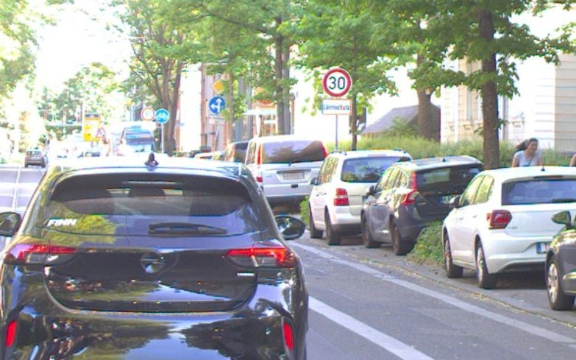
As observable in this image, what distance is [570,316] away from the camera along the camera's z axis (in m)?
25.4

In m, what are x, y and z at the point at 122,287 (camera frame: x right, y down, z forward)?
(-0.83, 0.53, 12.64)

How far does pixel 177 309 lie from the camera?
41.3 ft

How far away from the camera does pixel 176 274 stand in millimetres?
12646

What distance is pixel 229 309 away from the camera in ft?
41.5

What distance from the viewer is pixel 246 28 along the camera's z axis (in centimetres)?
6554

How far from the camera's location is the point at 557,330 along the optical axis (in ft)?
74.0

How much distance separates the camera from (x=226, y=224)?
1288cm

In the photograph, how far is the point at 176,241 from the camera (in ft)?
41.8

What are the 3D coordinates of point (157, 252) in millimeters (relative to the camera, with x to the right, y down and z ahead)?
(-656, 367, 12732)

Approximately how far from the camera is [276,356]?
1257 cm
